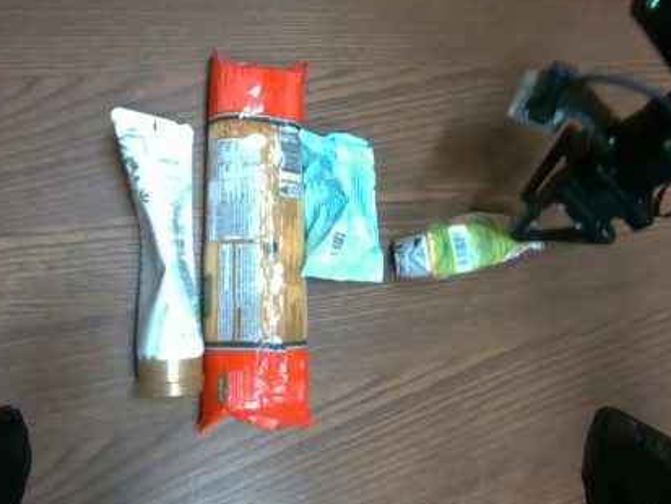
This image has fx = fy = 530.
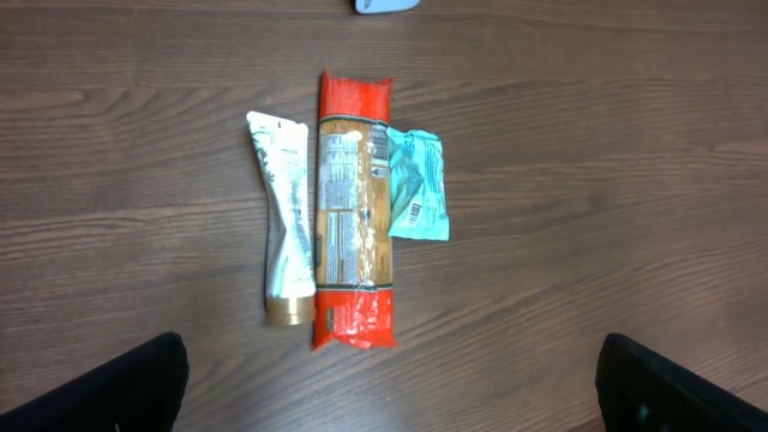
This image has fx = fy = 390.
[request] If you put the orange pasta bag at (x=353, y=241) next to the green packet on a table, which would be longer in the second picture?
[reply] The orange pasta bag.
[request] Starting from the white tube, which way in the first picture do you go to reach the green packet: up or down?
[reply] Down.
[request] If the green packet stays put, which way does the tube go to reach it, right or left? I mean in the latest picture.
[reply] Right.
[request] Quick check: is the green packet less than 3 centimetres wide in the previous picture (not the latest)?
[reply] Nope.
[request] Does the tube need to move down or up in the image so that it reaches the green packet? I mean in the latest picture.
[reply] Down.
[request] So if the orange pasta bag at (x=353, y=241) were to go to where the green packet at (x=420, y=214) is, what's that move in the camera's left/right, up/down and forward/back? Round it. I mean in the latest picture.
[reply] 7 centimetres right, 3 centimetres up and 3 centimetres forward.
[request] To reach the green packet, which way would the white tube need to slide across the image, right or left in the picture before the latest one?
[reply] Right.
